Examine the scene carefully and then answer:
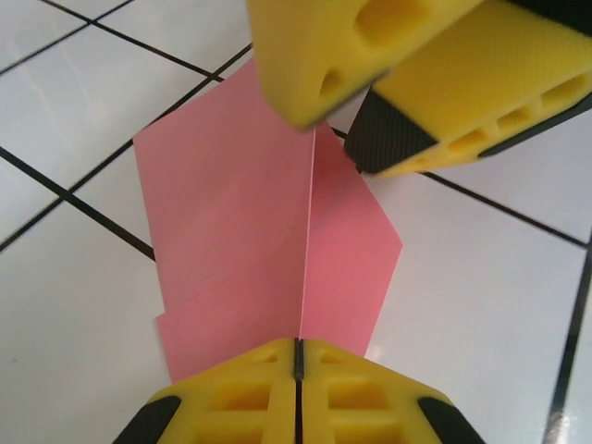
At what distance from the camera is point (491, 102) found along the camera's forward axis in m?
0.08

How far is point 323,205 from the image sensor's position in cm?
15.8

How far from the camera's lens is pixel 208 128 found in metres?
0.18

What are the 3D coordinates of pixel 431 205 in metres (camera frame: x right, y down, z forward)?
(0.060, -0.008, 0.159)

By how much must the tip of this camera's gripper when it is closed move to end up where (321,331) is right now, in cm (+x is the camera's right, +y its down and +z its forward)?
(0.8, 0.4, 3.5)

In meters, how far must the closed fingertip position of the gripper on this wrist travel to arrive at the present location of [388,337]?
0.05

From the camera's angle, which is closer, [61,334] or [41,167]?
[61,334]

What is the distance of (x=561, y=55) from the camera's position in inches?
2.78

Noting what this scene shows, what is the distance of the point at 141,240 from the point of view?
14.8 cm

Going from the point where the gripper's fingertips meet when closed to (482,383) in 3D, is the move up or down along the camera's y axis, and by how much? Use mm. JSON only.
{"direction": "down", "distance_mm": 19}

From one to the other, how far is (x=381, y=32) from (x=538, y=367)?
4.93 inches

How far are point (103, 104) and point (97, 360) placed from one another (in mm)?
133

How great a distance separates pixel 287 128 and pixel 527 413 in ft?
0.49

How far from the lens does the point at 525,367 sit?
12.3 centimetres

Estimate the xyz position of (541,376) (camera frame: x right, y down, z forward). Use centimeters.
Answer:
(8.3, 5.1, 12.2)

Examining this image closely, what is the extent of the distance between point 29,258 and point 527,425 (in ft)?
0.61

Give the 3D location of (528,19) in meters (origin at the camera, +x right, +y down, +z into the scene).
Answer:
(0.045, -0.039, 0.070)

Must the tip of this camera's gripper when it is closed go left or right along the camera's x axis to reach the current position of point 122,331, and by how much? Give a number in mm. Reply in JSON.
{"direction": "left", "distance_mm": 62}

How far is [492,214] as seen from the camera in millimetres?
158

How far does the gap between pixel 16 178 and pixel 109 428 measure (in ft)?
0.39

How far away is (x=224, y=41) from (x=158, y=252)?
14.7 centimetres

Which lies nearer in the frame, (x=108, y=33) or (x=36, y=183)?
(x=36, y=183)

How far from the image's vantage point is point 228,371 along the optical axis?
0.07 meters

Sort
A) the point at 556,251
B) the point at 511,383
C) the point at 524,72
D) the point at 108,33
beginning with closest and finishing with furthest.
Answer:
the point at 524,72 → the point at 511,383 → the point at 556,251 → the point at 108,33

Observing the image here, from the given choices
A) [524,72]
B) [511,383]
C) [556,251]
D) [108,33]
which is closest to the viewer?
[524,72]

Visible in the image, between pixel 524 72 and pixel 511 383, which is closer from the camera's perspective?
pixel 524 72

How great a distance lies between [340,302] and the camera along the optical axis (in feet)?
0.44
